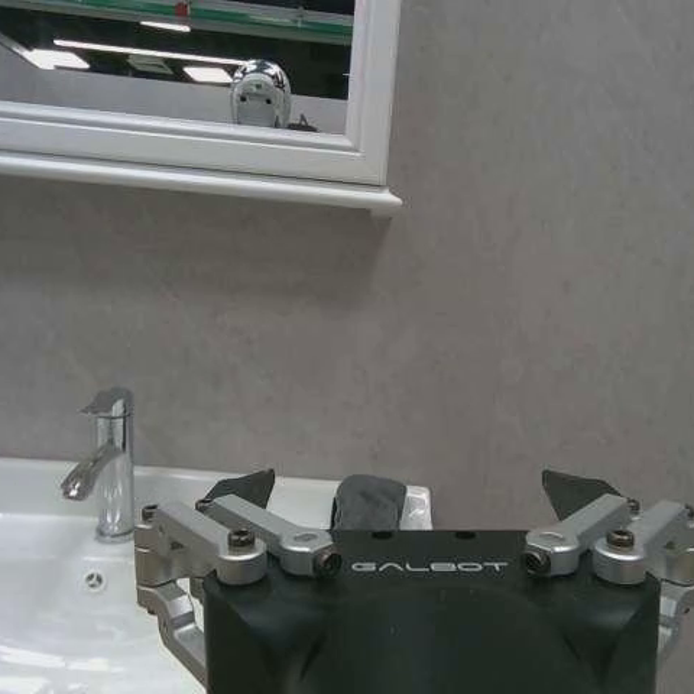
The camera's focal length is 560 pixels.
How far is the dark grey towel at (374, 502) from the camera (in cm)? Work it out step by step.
Physical size ≈ 8.8 cm
Edges: (334, 502), (404, 502)
Size in the image = 404 − 334 = 70 px
Distance from the camera = focal length × physical size / size in the image = 560 × 8.8 / 70 = 70.4 cm
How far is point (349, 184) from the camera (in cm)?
60.6
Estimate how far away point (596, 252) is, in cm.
73.3
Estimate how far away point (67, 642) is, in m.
0.618
